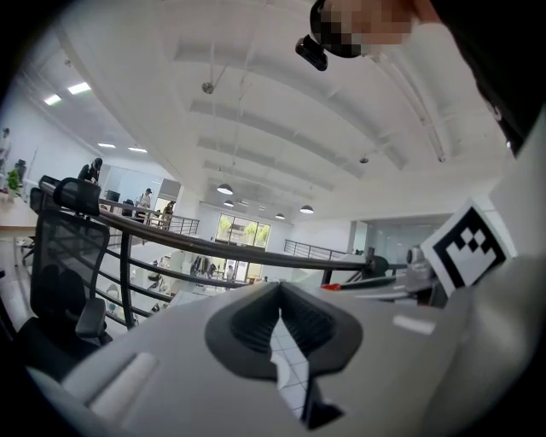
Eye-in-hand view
Prompt: Let me know the depth of point (211, 105).
a: 3.8 feet
b: 30.6 feet
c: 15.3 feet
d: 7.6 feet
Response: d

Prompt: What depth would a depth sensor at the camera report for point (309, 183)?
a: 3.1 feet
b: 17.3 feet
c: 9.7 feet
d: 5.5 feet
Response: b

Prompt: Measure the straight-line distance from point (309, 183) to point (340, 170).
a: 5.0 feet
b: 13.4 feet
c: 8.2 feet
Response: a

Prompt: Please identify which of point (240, 201) and point (340, 170) is nearest the camera.
a: point (340, 170)
b: point (240, 201)
Response: a

Prompt: Between point (324, 178) and point (275, 149), what's closest to the camera?
a: point (324, 178)
b: point (275, 149)
Response: b

